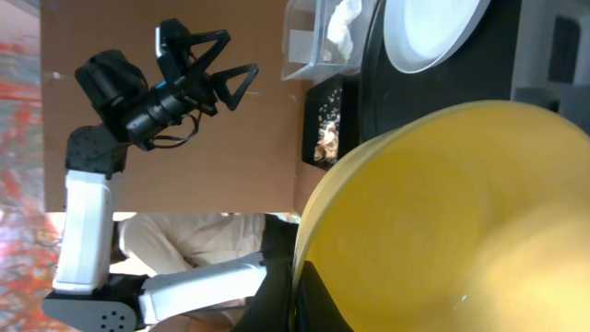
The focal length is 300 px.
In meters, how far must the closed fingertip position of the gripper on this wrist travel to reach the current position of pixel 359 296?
0.063

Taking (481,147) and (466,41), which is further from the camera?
(466,41)

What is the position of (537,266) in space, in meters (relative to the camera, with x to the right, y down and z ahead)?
(0.107, 0.044, 0.129)

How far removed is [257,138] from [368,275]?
867 mm

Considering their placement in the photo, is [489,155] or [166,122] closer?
[489,155]

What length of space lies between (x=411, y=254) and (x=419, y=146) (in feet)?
0.184

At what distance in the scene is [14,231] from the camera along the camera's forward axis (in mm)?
1936

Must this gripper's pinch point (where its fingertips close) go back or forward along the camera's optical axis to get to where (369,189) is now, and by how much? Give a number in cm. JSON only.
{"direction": "forward", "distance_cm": 3.2}

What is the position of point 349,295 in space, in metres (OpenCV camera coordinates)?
(0.027, 0.060, 0.138)

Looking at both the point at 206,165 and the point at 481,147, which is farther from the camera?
the point at 206,165

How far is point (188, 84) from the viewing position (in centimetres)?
37.7

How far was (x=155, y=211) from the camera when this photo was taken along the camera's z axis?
0.935 m

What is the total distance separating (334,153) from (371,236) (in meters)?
0.508

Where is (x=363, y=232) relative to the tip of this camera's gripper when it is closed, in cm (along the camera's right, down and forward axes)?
(3.2, -0.4, 4.0)

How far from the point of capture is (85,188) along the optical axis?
412mm

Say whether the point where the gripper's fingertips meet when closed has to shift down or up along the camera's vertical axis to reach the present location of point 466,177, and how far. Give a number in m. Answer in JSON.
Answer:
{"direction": "up", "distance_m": 0.029}

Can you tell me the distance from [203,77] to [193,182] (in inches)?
23.22

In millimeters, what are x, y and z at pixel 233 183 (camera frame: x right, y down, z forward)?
(-193, 62, 987)

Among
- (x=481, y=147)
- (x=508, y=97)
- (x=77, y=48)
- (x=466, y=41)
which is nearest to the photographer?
(x=481, y=147)

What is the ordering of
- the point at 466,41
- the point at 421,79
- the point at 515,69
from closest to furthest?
1. the point at 515,69
2. the point at 466,41
3. the point at 421,79

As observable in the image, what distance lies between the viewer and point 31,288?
199.9 centimetres

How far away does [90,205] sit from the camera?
41.7 cm

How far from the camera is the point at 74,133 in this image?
1.317 ft

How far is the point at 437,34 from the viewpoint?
1.148ft

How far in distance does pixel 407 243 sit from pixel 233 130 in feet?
2.840

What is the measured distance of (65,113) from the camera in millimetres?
842

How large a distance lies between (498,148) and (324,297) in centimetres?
9.9
